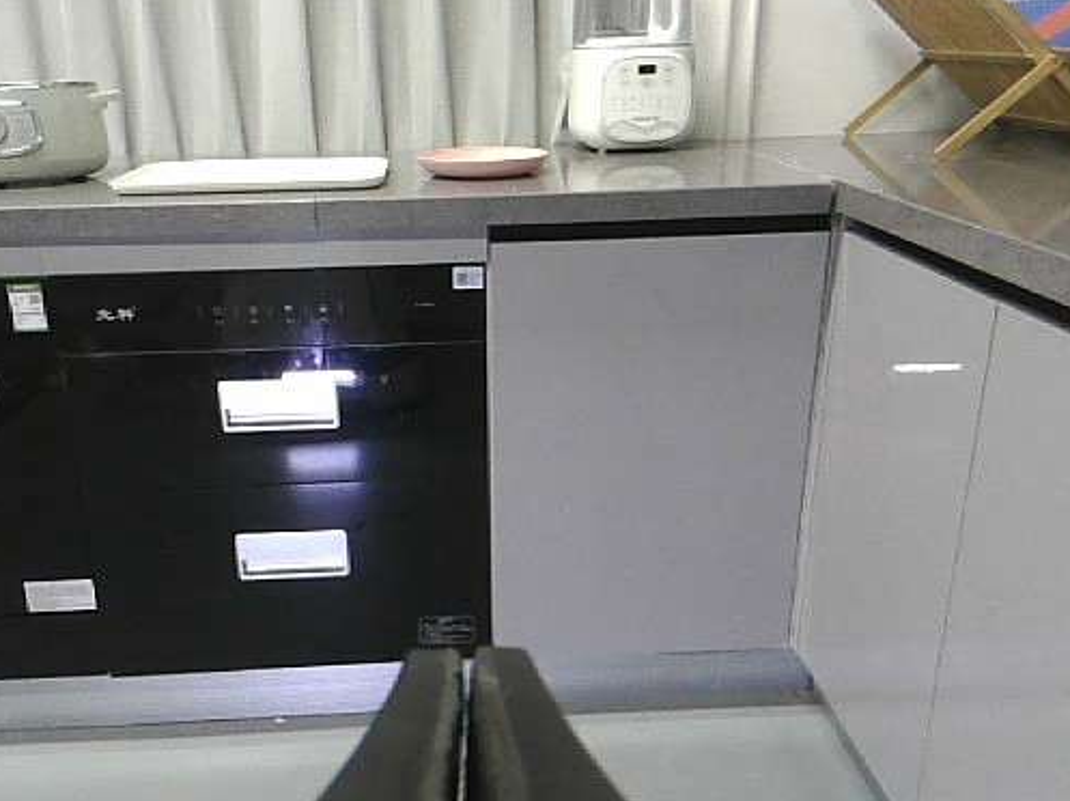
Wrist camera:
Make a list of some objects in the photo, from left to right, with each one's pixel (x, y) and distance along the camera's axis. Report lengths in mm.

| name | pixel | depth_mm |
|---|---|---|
| white cutting board | [261, 173] | 1570 |
| black oven | [280, 466] | 1529 |

